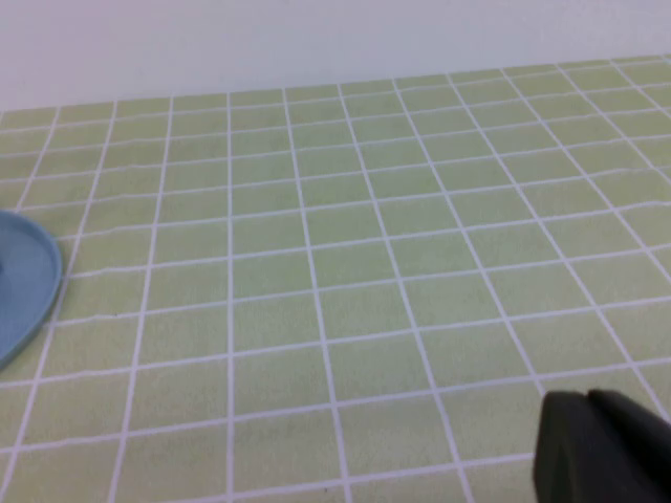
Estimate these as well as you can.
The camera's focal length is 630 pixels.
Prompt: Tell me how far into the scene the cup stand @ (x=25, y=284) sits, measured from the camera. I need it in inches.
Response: I'd say 14.7 in.

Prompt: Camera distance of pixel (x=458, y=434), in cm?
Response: Close to 28.6 cm.

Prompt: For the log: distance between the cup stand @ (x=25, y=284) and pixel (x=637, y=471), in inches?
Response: Approximately 14.2 in.

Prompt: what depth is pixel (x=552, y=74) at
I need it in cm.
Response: The depth is 56.6 cm.

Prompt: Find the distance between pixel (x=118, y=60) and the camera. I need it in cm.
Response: Depth: 54.4 cm.

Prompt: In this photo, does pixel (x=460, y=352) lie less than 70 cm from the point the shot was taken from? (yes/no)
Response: yes

